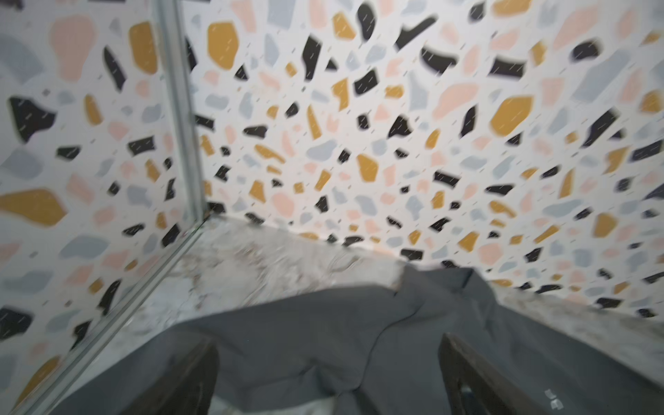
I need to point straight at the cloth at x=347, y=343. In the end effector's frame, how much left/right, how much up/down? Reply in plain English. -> Shift 3.5 cm to the right and 25.2 cm down.
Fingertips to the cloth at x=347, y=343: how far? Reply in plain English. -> About 32.0 cm straight-line.
